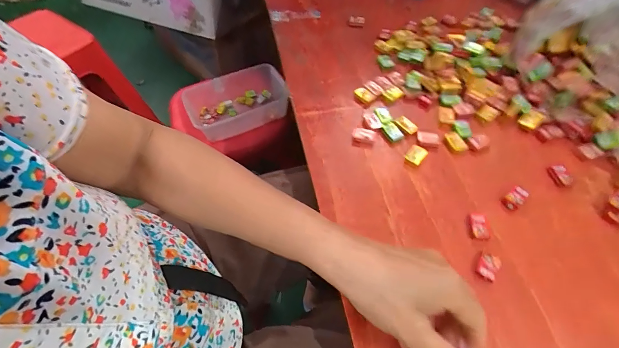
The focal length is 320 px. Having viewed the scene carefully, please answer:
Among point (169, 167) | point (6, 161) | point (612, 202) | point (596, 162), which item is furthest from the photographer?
point (596, 162)

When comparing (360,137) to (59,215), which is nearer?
(59,215)

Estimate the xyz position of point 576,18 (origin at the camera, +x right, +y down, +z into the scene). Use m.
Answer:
(0.311, -0.181, 0.367)

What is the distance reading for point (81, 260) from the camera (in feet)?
0.650

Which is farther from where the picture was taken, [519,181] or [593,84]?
[593,84]

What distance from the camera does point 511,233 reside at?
0.313 metres

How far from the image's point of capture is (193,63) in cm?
125.5

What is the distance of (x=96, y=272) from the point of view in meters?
0.205

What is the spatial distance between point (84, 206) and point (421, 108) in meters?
0.368

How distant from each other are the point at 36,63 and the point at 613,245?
1.593 ft

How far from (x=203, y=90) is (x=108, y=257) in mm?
666

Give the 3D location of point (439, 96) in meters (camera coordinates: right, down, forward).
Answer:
(0.171, -0.102, 0.416)

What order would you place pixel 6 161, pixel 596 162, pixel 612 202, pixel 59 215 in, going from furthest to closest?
pixel 596 162
pixel 612 202
pixel 59 215
pixel 6 161

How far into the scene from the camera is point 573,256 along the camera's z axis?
298 mm

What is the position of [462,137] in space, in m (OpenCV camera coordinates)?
(0.184, -0.044, 0.381)

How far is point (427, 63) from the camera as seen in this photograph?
44.8 cm

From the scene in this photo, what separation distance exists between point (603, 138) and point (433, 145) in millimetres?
198

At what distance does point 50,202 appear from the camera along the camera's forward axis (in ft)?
0.591

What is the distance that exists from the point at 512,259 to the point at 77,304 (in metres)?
0.346

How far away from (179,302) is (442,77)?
1.346 feet

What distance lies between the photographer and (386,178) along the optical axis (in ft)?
1.190

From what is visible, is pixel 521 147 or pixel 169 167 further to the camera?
pixel 521 147
